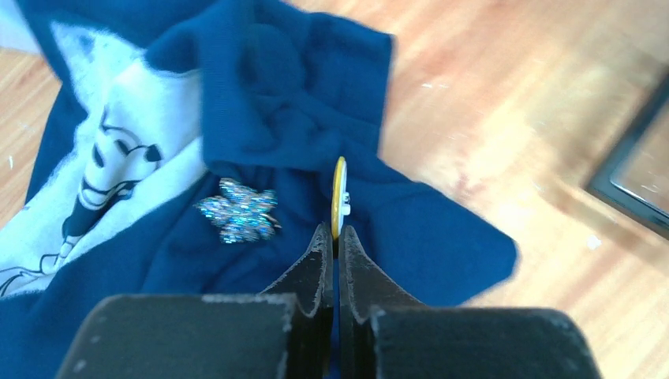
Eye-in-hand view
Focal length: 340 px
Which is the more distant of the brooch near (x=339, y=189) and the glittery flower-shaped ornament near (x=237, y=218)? glittery flower-shaped ornament
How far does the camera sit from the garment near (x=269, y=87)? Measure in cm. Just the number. 14.7
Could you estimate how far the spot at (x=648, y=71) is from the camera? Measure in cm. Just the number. 18.3
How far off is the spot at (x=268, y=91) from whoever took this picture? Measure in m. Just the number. 0.146
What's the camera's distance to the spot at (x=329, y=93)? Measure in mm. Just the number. 189
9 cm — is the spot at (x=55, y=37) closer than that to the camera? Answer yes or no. no
